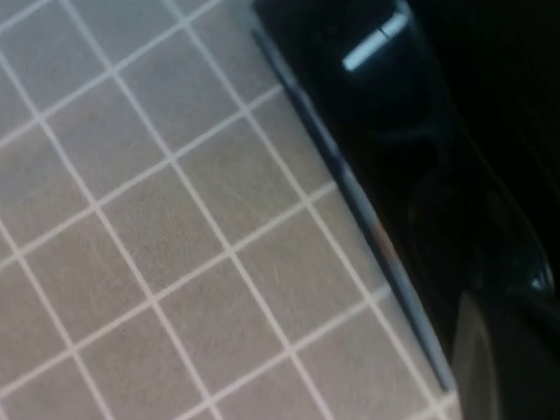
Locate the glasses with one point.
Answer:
(390, 87)

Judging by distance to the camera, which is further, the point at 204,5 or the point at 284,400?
the point at 204,5

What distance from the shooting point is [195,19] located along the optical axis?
0.878 feet

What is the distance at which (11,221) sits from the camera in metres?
0.260

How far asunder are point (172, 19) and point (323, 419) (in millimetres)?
186

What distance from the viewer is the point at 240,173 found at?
25.7 cm

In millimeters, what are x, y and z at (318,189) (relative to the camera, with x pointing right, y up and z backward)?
(17, 9, -253)

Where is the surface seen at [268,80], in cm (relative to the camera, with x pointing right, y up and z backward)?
(-0.5, 5.7, -26.2)

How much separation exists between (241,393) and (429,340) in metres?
0.081

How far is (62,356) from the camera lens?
250 millimetres

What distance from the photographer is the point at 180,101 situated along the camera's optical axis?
0.263 metres

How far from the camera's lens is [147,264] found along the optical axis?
0.833 ft

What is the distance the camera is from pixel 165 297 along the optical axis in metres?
0.251

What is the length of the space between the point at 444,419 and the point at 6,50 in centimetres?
24.9

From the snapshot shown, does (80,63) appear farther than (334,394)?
Yes

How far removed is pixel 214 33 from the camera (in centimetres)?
26.6

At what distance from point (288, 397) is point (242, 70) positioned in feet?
0.467

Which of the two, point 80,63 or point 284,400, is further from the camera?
point 80,63
